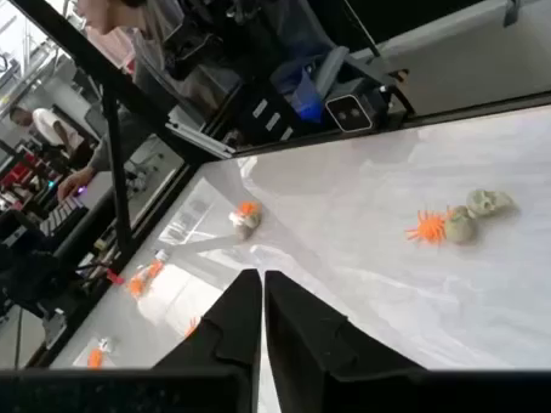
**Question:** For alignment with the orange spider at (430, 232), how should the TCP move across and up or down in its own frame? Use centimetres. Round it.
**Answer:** right 13 cm, down 5 cm

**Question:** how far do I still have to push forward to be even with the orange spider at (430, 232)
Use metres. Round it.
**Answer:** 0.16 m

